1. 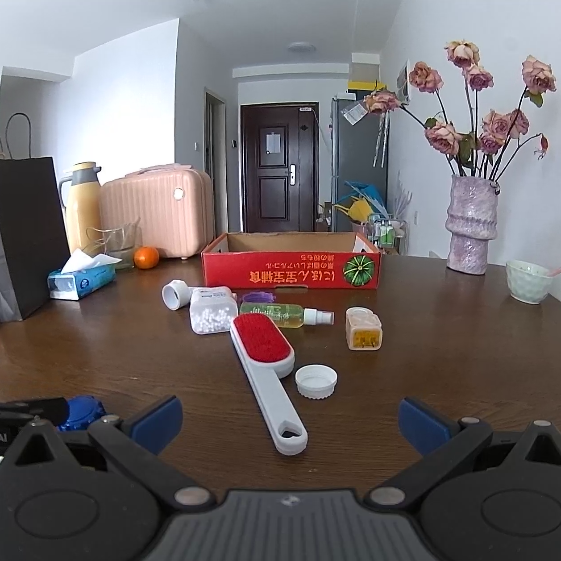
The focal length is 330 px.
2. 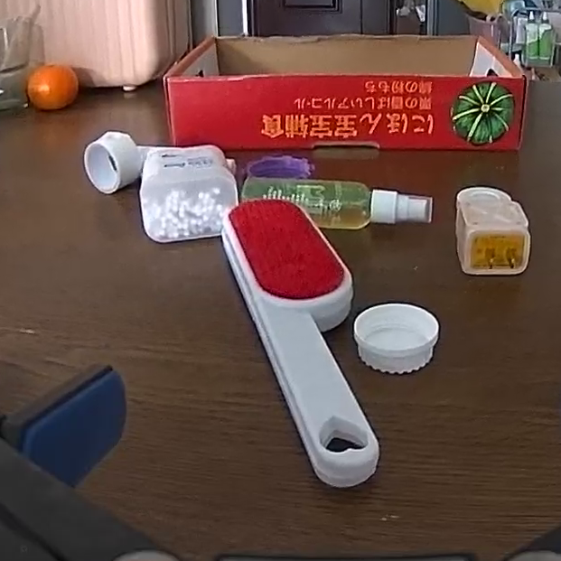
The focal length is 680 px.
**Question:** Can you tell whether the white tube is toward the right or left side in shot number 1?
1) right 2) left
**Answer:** 2

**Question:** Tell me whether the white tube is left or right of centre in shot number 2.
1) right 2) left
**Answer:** 2

